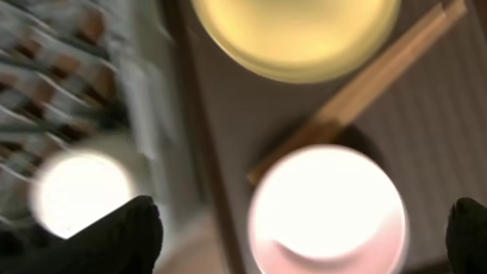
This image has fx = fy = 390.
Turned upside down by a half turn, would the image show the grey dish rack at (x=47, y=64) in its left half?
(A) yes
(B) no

B

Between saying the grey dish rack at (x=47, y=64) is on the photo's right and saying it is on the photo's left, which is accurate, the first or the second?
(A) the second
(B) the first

A

